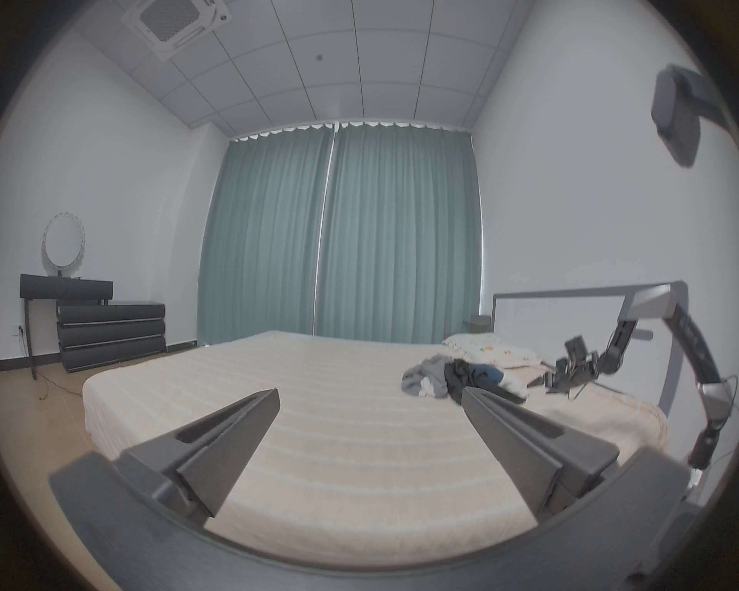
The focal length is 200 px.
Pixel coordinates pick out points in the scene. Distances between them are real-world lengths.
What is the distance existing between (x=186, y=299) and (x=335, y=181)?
2.238 m

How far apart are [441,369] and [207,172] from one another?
3228 millimetres

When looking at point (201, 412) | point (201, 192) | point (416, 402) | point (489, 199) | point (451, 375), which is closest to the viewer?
point (201, 412)

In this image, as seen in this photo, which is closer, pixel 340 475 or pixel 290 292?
pixel 340 475

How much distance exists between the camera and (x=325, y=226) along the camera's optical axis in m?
1.982

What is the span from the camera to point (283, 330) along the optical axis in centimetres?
198.0

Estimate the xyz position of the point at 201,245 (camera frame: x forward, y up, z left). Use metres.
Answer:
(2.028, 0.624, 2.117)

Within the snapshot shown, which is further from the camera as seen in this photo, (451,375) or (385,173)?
(385,173)

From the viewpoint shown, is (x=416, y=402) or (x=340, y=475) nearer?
(x=340, y=475)

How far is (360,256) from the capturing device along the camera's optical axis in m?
1.959

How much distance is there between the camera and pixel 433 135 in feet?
6.383

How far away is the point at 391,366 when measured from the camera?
101.8cm

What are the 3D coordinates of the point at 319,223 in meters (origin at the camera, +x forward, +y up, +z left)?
(1.986, 0.744, 0.510)

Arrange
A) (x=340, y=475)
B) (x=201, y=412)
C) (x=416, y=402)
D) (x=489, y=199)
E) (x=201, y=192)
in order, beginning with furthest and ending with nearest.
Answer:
(x=201, y=192), (x=489, y=199), (x=416, y=402), (x=201, y=412), (x=340, y=475)

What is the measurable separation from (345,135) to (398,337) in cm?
241.0

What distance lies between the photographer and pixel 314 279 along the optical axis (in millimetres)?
1974

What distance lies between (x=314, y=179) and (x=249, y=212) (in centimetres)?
86.1

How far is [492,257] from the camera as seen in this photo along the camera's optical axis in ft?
5.540

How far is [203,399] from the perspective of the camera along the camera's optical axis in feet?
1.523

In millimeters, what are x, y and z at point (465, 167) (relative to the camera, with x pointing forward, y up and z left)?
(1921, 1478, -1127)

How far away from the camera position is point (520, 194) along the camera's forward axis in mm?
1183

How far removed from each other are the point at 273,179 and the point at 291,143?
55.6 centimetres

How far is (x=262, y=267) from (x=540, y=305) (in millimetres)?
2463
